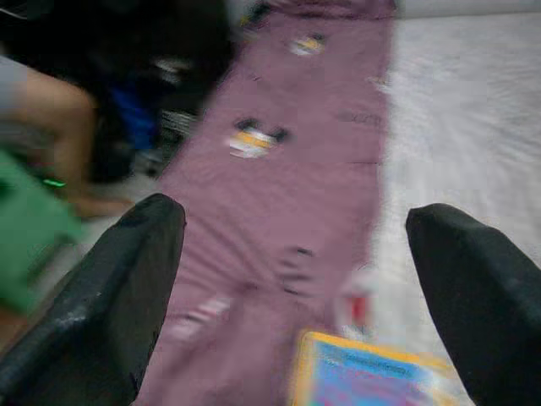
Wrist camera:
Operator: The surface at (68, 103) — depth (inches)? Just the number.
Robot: 35.3
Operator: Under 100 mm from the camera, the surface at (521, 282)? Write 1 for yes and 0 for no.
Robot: 1
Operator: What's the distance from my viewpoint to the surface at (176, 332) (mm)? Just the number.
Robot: 415
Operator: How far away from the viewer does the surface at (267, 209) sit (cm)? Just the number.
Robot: 58.4
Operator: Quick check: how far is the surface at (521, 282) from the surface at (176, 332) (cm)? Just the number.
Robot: 41.5
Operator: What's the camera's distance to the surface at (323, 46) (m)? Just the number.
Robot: 1.001
